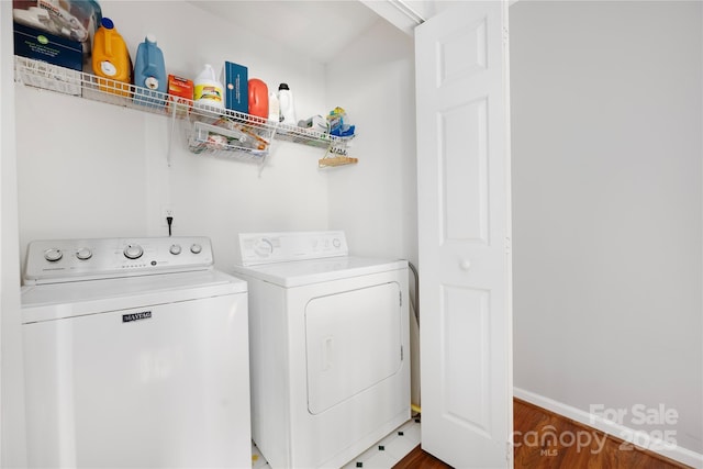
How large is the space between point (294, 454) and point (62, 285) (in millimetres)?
1233

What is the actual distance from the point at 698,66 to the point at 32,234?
3.17 metres

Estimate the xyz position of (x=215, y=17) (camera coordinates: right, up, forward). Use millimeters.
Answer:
(-903, 1447, 2012)

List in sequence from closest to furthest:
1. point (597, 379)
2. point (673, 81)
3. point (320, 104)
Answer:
point (673, 81)
point (597, 379)
point (320, 104)

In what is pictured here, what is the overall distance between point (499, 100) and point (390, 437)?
1837mm

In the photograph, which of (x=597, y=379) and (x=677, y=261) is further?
(x=597, y=379)

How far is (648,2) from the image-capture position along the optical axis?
4.81 feet

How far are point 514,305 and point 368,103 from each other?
5.74 ft

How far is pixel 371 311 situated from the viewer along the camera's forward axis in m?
1.63

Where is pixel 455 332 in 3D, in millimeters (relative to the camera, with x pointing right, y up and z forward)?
(507, -477, 1476)

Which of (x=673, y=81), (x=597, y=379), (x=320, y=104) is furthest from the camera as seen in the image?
(x=320, y=104)

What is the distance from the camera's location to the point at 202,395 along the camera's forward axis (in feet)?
3.92

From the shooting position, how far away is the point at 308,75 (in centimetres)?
250

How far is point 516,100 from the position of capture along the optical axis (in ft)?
6.39

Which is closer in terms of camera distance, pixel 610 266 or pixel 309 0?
pixel 610 266

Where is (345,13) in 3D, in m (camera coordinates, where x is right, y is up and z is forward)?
(-0.04, 1.51, 2.06)

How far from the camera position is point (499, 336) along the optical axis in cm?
132

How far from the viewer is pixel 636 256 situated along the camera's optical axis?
155 centimetres

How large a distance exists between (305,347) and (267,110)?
1475mm

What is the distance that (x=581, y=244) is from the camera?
1.73m

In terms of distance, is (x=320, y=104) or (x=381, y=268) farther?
(x=320, y=104)

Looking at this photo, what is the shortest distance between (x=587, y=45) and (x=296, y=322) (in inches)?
83.5

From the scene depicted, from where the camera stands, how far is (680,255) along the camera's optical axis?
143cm
